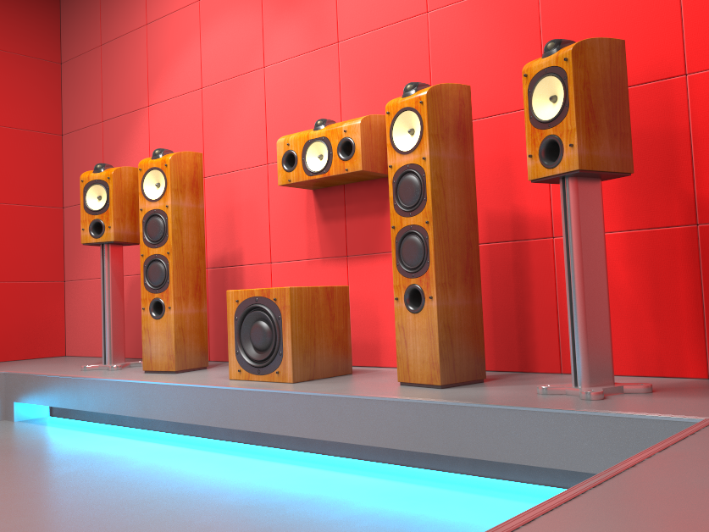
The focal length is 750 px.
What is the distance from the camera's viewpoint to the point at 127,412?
10.4 feet

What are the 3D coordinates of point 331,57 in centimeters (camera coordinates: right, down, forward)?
(-11, -98, 350)

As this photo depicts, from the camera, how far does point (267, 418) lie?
8.62ft

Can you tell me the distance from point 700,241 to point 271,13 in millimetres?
2345

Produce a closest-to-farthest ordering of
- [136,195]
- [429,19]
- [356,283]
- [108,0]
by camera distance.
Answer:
1. [429,19]
2. [356,283]
3. [136,195]
4. [108,0]

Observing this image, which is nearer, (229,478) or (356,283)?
(229,478)

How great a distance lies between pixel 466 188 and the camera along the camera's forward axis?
2606mm

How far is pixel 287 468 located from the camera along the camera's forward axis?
2.51 meters

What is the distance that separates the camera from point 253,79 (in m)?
3.85

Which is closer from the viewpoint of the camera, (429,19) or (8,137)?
(429,19)

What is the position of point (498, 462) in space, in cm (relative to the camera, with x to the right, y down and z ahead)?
(43, 59, 228)

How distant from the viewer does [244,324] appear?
297cm

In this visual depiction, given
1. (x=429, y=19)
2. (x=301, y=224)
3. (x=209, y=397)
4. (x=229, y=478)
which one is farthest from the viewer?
(x=301, y=224)

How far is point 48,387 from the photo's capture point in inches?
142

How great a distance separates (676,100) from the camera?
2.52 meters

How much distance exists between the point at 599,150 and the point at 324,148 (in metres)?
1.36

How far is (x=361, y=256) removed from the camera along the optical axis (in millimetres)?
3383

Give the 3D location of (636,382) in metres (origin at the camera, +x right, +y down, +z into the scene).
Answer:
(0.91, 0.37, 2.45)

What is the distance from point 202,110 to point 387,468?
244cm

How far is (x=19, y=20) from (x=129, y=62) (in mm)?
954

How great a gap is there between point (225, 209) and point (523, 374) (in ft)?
6.22

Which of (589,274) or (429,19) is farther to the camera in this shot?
(429,19)

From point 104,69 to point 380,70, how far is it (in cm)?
226
